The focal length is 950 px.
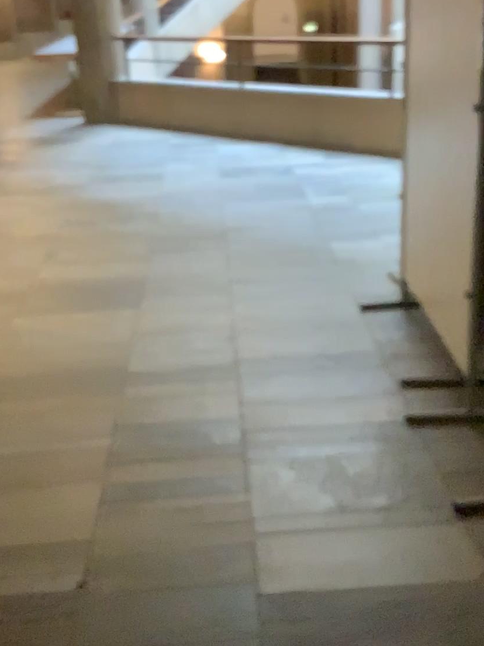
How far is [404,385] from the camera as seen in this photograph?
3.55 m

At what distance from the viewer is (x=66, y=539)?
2.68 meters

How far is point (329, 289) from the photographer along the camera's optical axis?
4.68 m

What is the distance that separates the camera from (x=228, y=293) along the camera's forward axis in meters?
4.68

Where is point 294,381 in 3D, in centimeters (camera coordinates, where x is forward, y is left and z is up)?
(365, -20, -23)

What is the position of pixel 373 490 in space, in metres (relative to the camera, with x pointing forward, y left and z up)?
(2.83, -0.40, -0.51)

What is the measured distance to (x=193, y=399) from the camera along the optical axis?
3.55 m

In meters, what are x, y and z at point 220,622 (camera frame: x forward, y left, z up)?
(2.29, 0.05, -0.73)

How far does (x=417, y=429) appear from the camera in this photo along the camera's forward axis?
320cm

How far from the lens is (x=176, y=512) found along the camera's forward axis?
2.79 m

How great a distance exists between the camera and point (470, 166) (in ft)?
9.94

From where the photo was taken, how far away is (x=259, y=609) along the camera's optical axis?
7.64 ft
